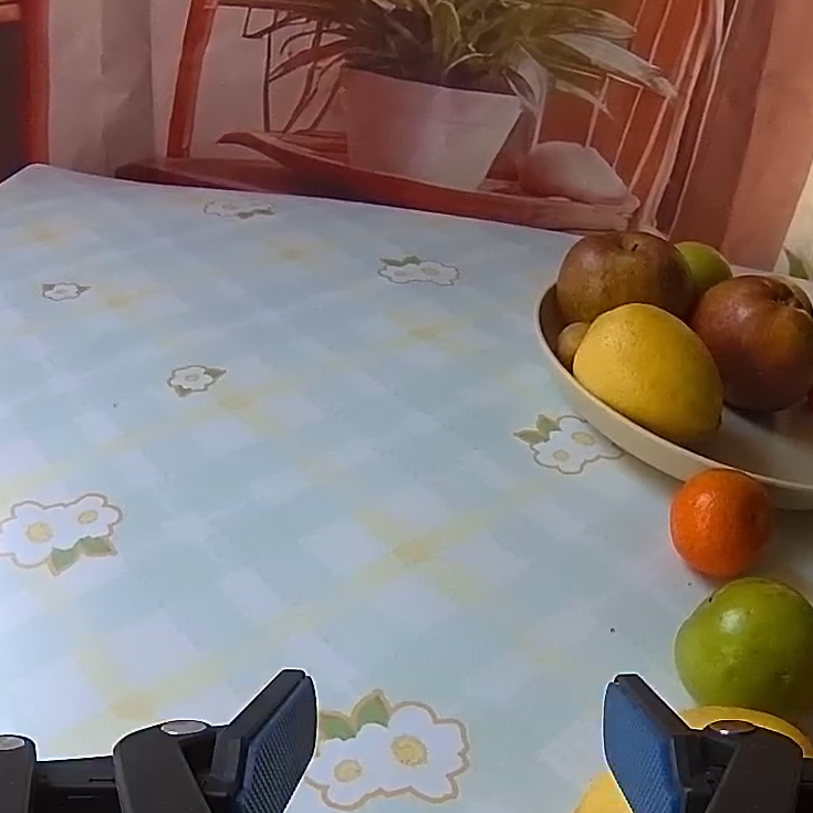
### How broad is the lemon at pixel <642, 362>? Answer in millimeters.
62

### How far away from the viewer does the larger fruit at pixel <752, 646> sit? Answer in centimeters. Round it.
22

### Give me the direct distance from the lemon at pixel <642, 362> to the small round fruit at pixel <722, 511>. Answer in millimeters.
70

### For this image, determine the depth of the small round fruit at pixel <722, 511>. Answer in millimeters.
273

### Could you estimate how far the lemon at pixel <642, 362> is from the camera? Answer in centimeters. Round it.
31

